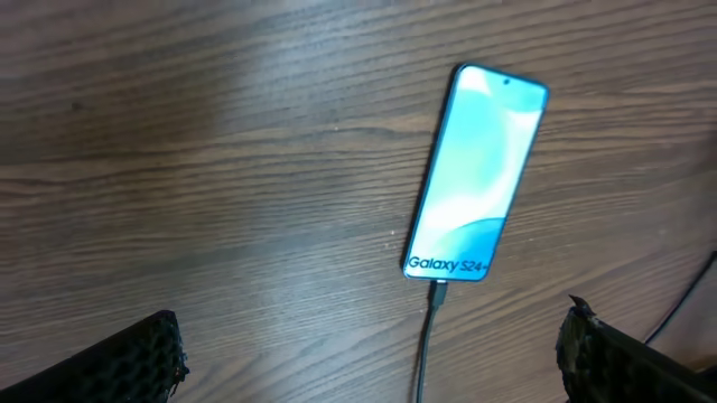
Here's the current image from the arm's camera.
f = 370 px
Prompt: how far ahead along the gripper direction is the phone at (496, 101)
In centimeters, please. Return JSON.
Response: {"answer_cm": 18.2}

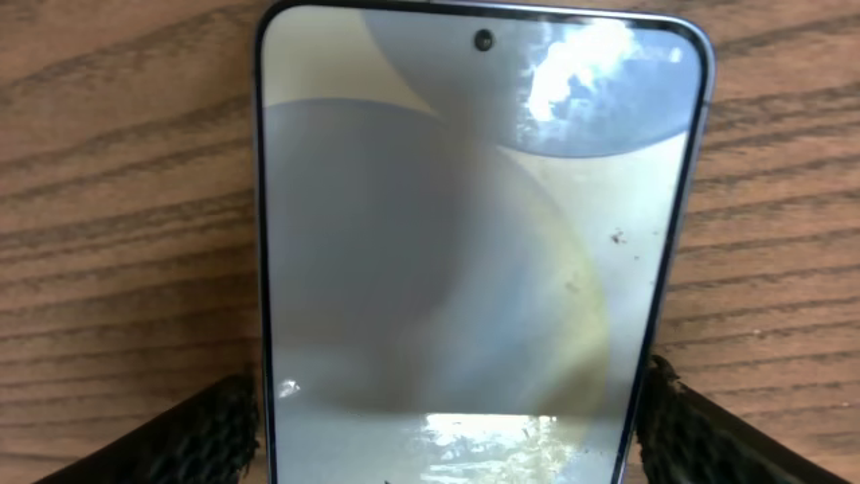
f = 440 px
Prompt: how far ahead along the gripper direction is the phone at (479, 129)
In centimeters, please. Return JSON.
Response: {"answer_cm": 0.8}

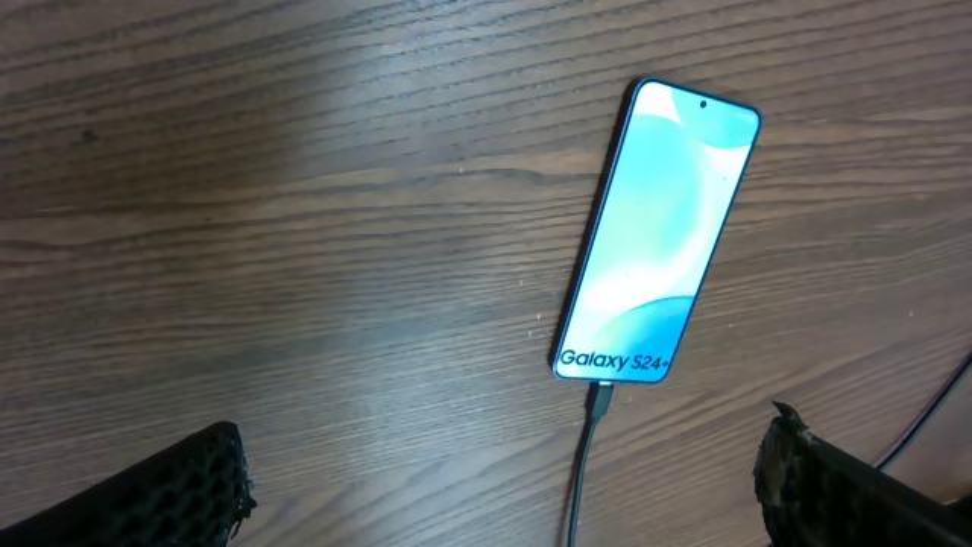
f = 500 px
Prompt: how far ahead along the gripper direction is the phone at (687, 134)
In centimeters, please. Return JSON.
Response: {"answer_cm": 17.2}

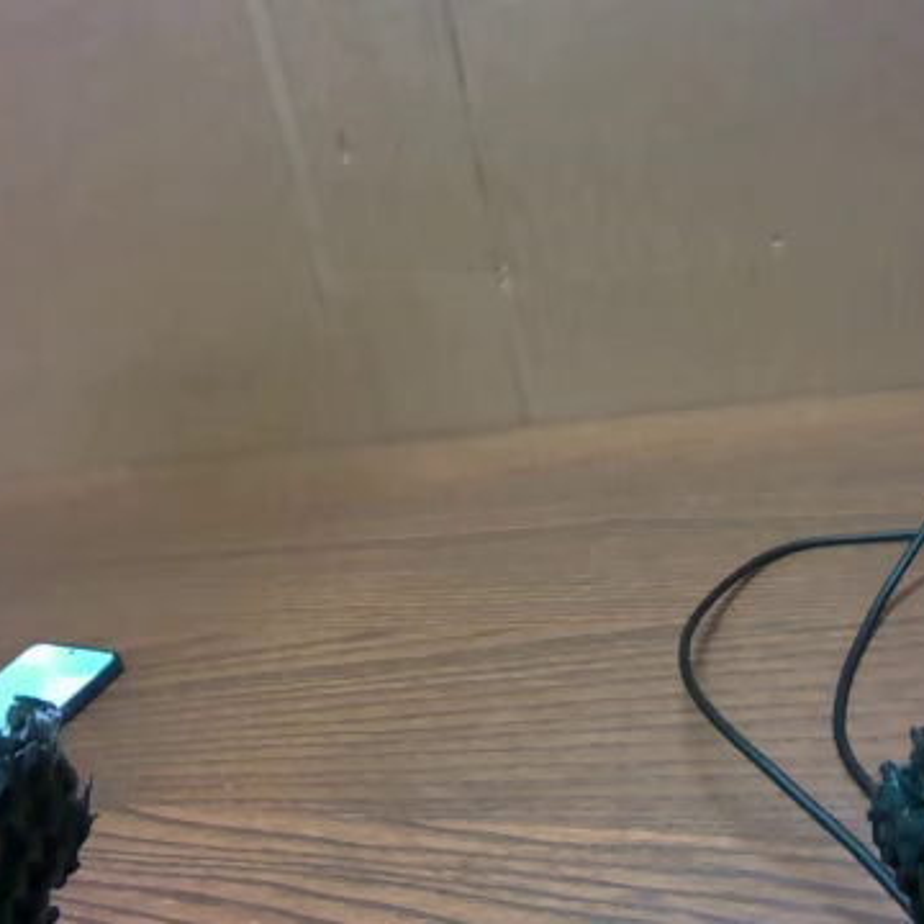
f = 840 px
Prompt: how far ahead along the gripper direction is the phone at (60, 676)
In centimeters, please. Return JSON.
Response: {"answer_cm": 28.9}

